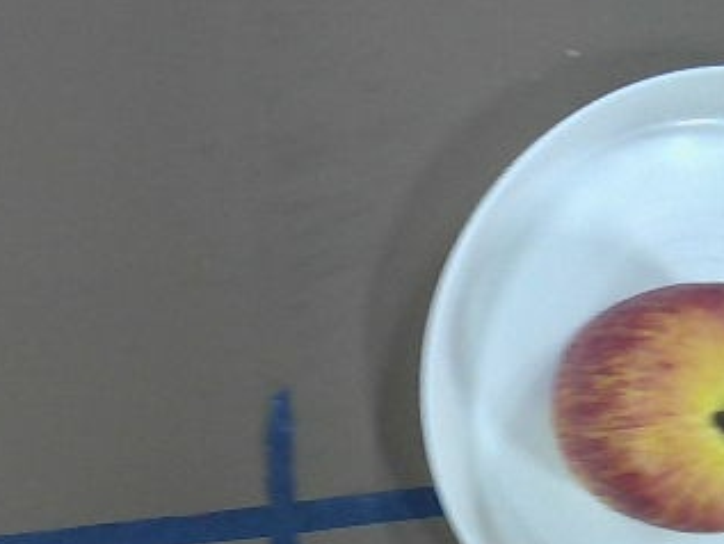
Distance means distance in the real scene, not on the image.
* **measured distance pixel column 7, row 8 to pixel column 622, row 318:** 21.2 centimetres
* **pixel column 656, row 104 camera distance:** 34.7 centimetres
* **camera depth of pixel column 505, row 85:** 35.6 centimetres
